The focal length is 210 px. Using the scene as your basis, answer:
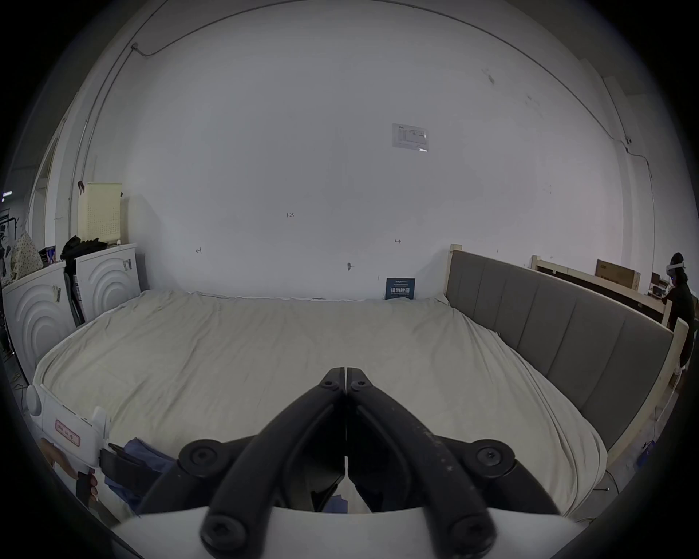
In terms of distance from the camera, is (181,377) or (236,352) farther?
(236,352)

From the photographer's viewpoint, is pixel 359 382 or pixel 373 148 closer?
pixel 359 382

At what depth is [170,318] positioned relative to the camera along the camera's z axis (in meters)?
0.701

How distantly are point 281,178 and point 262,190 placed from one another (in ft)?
0.425

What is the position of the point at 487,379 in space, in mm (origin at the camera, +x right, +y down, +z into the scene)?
(384, 276, 452)

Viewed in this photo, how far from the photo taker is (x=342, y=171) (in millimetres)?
1038

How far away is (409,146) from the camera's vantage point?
1010 mm

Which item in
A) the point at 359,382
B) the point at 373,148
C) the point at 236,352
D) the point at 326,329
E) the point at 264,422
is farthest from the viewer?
the point at 373,148

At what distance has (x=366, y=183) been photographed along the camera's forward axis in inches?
41.78

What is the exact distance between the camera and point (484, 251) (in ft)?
3.858

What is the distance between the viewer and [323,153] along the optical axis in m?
1.006

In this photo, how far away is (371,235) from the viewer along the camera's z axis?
1132 mm

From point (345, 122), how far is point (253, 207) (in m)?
0.722

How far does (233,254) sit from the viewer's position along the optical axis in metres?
1.117

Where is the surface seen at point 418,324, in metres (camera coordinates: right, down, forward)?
(0.286, 0.184, 0.819)

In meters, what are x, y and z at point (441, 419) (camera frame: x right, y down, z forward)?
(0.203, 0.309, 0.363)

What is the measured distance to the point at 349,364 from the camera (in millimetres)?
569

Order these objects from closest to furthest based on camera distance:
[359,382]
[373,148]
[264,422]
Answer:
1. [359,382]
2. [264,422]
3. [373,148]

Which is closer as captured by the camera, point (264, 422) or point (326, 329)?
point (264, 422)

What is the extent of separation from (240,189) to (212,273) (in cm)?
55.1

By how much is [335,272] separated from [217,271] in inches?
29.73

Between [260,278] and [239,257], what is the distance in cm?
18.2

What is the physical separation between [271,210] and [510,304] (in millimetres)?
1219
